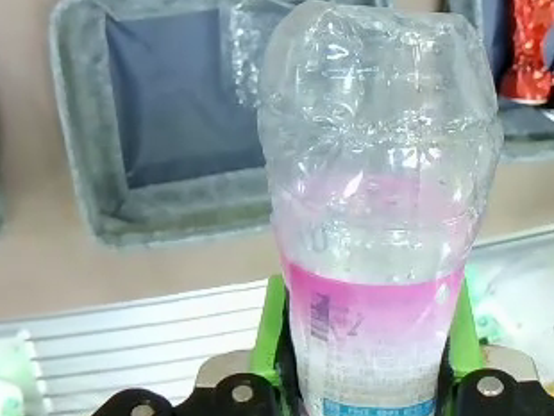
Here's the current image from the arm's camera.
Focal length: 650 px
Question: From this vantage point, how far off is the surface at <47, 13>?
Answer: ~54.3 centimeters

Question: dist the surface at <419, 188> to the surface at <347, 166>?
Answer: ~1.2 centimeters

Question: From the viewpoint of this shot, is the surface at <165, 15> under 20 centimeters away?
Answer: no

